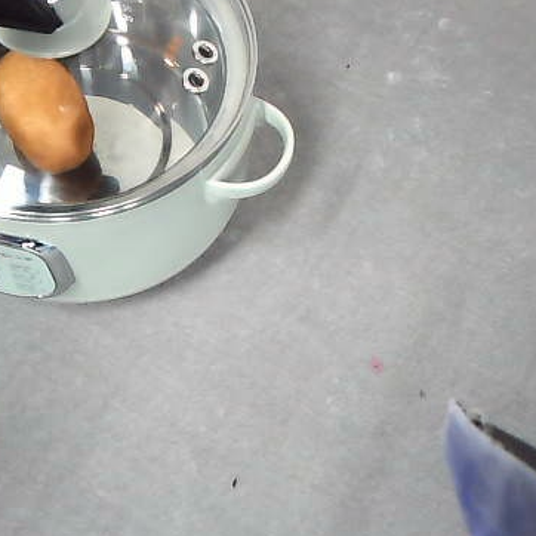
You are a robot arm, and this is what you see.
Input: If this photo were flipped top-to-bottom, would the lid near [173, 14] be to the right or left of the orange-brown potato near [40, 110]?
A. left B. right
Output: B
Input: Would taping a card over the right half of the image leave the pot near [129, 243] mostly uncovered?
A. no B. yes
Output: B
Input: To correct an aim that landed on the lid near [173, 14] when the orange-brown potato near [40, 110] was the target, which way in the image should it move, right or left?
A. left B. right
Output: A
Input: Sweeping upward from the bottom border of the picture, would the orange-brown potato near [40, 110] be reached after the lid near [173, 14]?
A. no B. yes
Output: A
